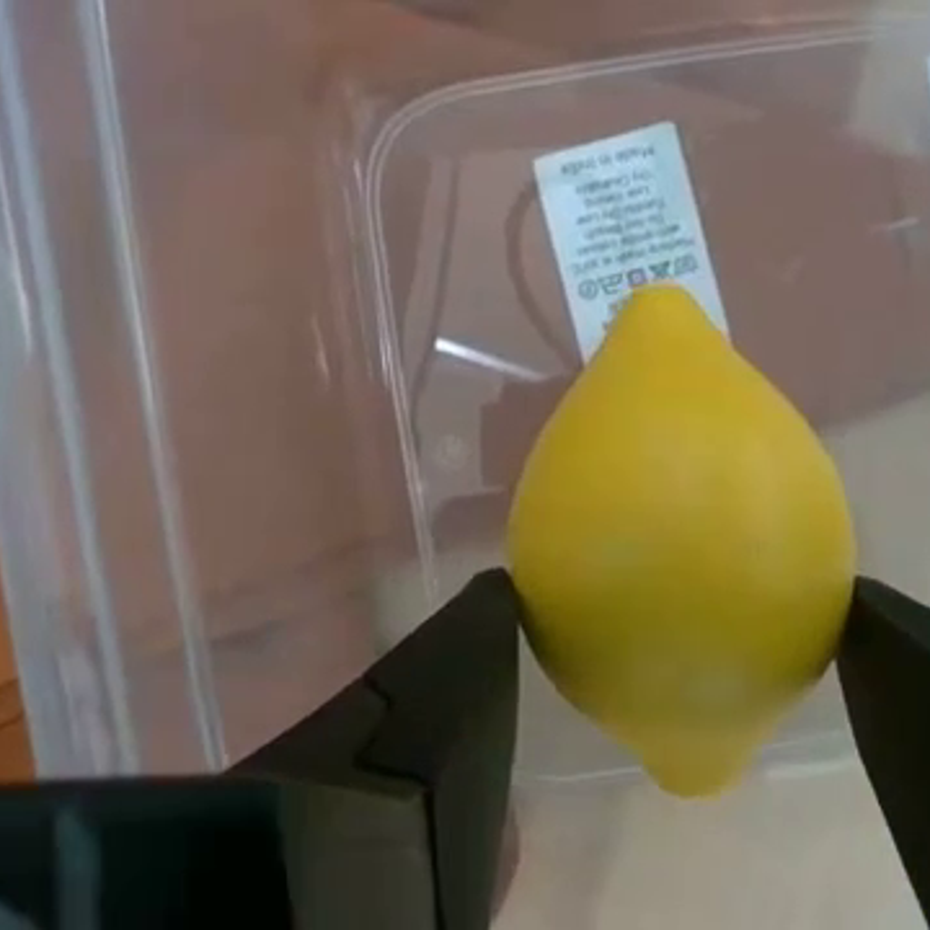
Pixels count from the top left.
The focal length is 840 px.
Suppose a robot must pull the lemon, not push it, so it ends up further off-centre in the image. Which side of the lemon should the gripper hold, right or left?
Right.
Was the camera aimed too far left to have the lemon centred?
Yes.
